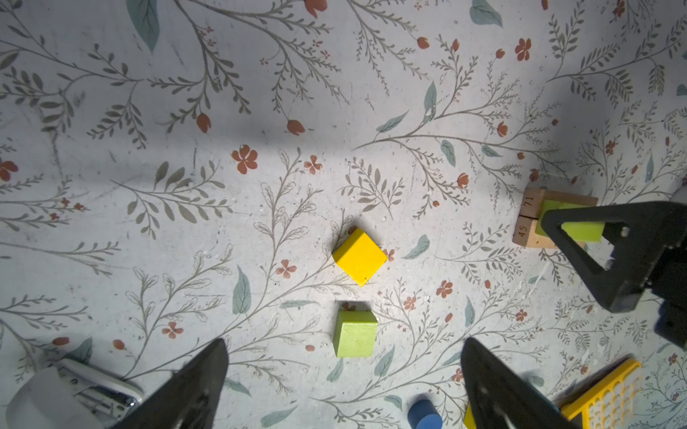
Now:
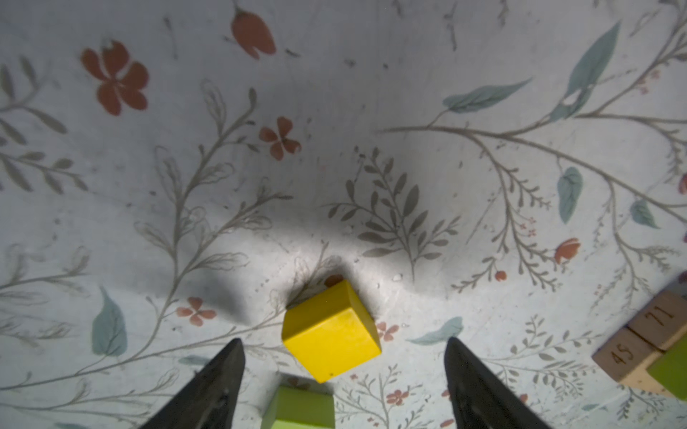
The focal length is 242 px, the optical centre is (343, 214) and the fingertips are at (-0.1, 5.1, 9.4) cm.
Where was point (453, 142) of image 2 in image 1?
[386, 144]
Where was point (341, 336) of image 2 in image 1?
[365, 249]
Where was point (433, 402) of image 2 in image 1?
[433, 301]
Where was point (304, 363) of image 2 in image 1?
[349, 273]
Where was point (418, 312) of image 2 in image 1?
[401, 237]
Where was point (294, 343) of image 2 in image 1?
[341, 262]
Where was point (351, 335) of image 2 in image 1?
[370, 247]
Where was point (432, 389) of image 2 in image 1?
[429, 290]
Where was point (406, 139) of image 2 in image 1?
[366, 149]
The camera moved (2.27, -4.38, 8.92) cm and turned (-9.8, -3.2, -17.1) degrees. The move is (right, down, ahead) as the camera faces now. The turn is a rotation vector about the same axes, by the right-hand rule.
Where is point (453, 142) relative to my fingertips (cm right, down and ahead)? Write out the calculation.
Match in image 1: (386, 144)
Lens distortion: small, but non-square pixels can throw off triangulation
Depth ≈ 8.4 cm
Right of the camera = (x - centre x) · depth / focal length = (453 - 343) · 8.4 / 242 = 3.8 cm
Down from the camera = (y - centre y) · depth / focal length = (142 - 214) · 8.4 / 242 = -2.5 cm
Offset = (right, down, depth) - fingertips = (3.8, -2.5, 8.4) - (-0.1, 5.1, 9.4) = (3.9, -7.6, -1.0) cm
Is that point where the fingertips would close? no
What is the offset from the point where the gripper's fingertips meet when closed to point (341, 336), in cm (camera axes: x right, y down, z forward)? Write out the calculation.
Match in image 1: (365, 249)
Lens distortion: small
Without the rotation = (365, 249) rotated by (9.8, 3.2, 17.1) degrees = (373, 215)
Disparity in y = 215 - 336 = -121 px
Pixels from centre = 215 - 214 = 1 px
Depth = (focal length · move down - pixels from centre · move ahead) / disparity = (242 · (-4.38) - 1 · 8.92) / (-121) = (-1059.96 - 8.92) / (-121) = -1068.88 / (-121) = 8.8 cm
Right of the camera ≈ -0.1 cm
Down from the camera ≈ 4.2 cm
Offset = (right, down, depth) - fingertips = (-0.1, 4.2, 8.8) - (-0.1, 5.1, 9.4) = (0.0, -0.9, -0.6) cm
Is that point where the fingertips would close? maybe
